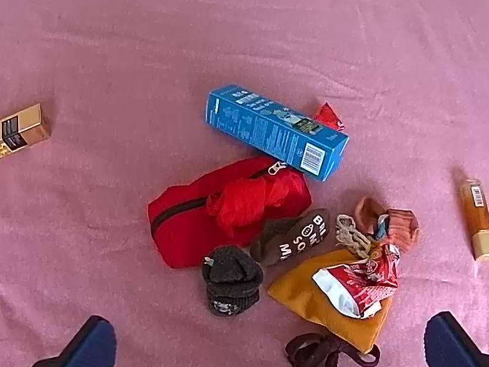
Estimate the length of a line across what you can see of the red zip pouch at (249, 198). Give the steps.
Real size ≈ 18.6 cm
Opposite edges: (153, 238), (303, 177)
Apparent size = √((303 − 153)² + (238 − 177)²) = 162 px
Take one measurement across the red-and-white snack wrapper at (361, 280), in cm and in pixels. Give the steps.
Real size ≈ 5.5 cm
Opposite edges: (354, 262), (375, 313)
Apparent size = √((375 − 354)² + (313 − 262)²) = 55 px
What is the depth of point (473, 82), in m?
0.670
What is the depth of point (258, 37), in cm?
59.7
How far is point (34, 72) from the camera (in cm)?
49.4
